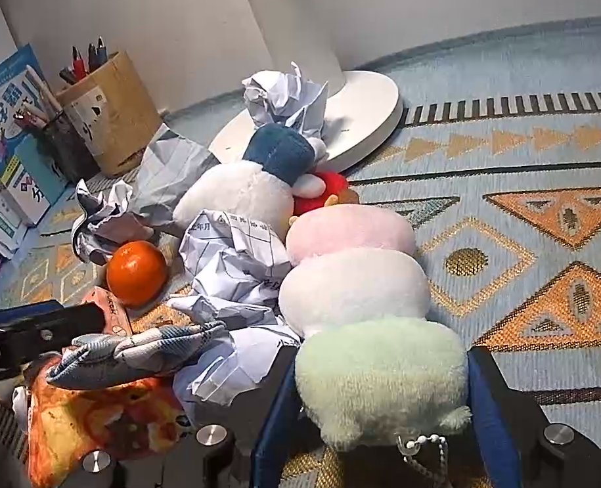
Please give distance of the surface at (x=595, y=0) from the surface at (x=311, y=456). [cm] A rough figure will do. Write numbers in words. thirty-seven centimetres
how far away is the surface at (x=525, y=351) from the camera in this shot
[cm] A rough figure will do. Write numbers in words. thirteen centimetres
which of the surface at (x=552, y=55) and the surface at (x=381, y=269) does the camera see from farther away the surface at (x=552, y=55)
